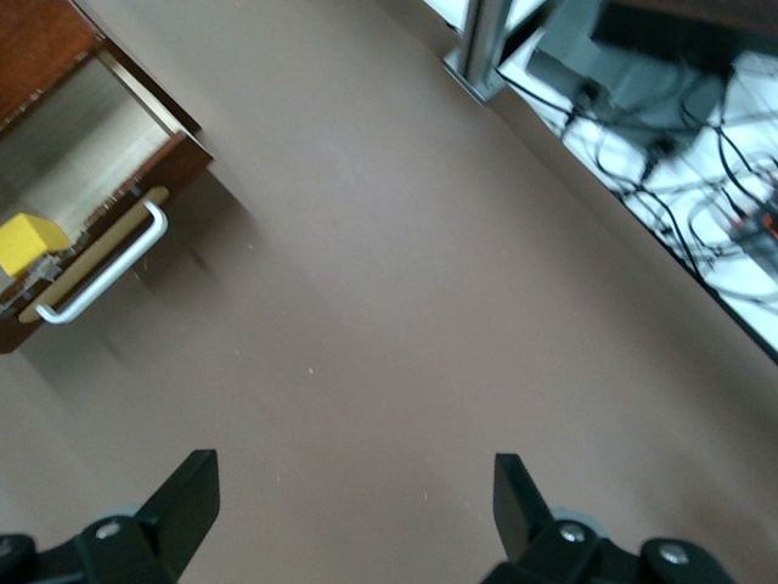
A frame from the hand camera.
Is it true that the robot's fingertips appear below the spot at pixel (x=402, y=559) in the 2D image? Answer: No
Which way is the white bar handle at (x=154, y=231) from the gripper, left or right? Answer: Left
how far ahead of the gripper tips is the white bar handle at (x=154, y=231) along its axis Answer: 34.4 centimeters
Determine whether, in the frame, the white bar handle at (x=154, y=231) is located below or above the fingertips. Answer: Above
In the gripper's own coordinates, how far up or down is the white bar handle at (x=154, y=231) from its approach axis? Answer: Up 8.6 centimeters
